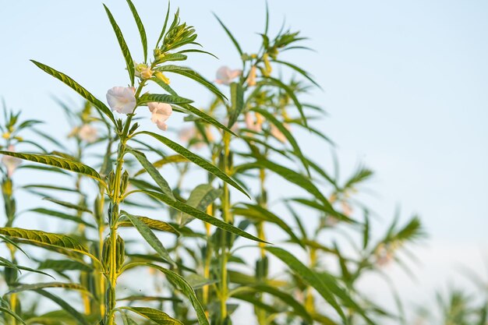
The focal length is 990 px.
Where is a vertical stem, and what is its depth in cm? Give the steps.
Position in the image: (224, 234)
Endpoints: (223, 323), (226, 132)
Size in pixels = √((226 - 223)² + (323 - 132)²) = 191 px
True size ≈ 19.6 cm
Distance from the camera = focal length × true size / size in pixels = 990 × 19.6 / 191 = 101.6 cm
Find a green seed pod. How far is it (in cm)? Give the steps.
Position in the image: (120, 253)
Endpoints: (118, 271), (121, 237)
Size in pixels = √((121 - 118)² + (271 - 237)²) = 34 px
True size ≈ 2.7 cm
Distance from the camera = focal length × true size / size in pixels = 990 × 2.7 / 34 = 78.6 cm
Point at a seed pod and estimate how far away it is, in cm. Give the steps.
Position in the image: (106, 252)
Endpoints: (105, 268), (107, 237)
Size in pixels = √((107 - 105)² + (268 - 237)²) = 31 px
True size ≈ 2.4 cm
Distance from the camera = focal length × true size / size in pixels = 990 × 2.4 / 31 = 76.6 cm
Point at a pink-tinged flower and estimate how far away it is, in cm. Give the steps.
Position in the image: (122, 99)
Endpoints: (107, 92), (135, 107)
Size in pixels = √((135 - 107)² + (107 - 92)²) = 32 px
True size ≈ 2.4 cm
Distance from the camera = focal length × true size / size in pixels = 990 × 2.4 / 32 = 74.2 cm
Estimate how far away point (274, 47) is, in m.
1.059
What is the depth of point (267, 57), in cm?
106.6
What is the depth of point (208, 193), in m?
0.946
